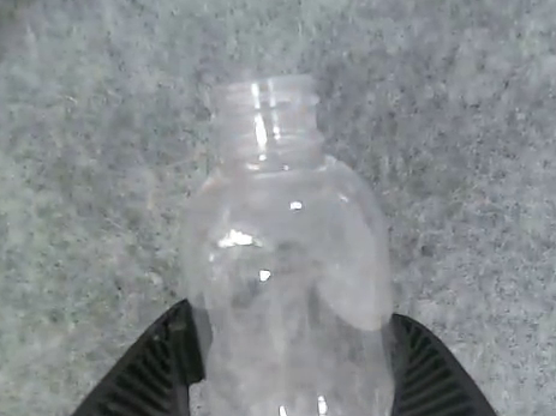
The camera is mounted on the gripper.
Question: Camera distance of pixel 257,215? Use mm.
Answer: roughly 156mm

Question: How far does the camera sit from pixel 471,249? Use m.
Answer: roughly 0.188m

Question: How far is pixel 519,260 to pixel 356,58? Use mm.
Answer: roughly 92mm

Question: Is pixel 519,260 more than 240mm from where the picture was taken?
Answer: no

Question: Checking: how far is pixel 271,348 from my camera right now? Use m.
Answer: roughly 0.154m

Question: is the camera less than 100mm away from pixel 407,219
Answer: no

